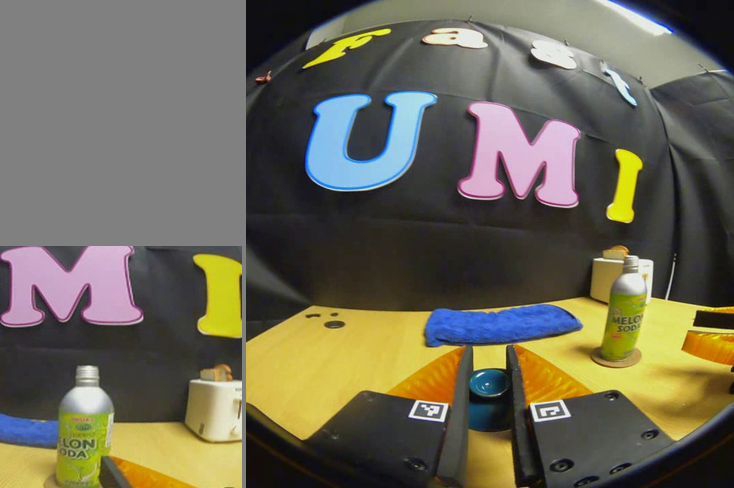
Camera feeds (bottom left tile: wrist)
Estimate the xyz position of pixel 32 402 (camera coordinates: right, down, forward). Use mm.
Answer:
(-235, 111, 587)

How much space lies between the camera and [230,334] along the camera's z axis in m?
0.613

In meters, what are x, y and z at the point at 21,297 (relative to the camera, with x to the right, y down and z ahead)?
(-0.245, -0.209, 0.537)

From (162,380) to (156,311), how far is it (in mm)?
205

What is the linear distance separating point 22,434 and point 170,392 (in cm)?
40.6

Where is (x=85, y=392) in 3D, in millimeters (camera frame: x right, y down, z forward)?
(-37, 31, 247)

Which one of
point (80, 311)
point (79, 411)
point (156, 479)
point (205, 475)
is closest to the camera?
point (156, 479)

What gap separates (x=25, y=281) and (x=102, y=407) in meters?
0.472

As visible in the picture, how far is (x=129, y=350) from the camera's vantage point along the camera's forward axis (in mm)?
599

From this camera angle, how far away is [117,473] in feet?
0.413

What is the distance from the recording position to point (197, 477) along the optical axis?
0.315 metres

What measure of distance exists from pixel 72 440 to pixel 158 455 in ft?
0.779

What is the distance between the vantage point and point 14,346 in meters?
0.557

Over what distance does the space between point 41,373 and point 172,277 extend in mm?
462

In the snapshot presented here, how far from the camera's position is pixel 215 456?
15.56 inches

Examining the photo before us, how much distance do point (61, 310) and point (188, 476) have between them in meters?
0.497

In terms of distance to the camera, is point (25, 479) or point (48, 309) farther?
point (48, 309)

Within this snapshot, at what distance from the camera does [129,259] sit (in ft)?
1.861

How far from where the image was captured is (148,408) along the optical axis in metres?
0.639

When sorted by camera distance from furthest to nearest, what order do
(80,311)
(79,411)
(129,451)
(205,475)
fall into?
(80,311) → (129,451) → (205,475) → (79,411)

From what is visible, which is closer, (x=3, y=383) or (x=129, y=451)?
(x=129, y=451)

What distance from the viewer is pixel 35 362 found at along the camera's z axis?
1.874 ft
